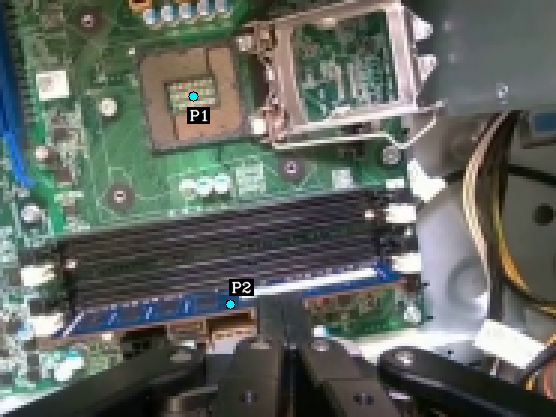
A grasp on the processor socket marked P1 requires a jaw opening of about 39 millimetres.
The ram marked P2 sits 194 millimetres from the camera.
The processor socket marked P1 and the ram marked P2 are 87 millimetres apart.
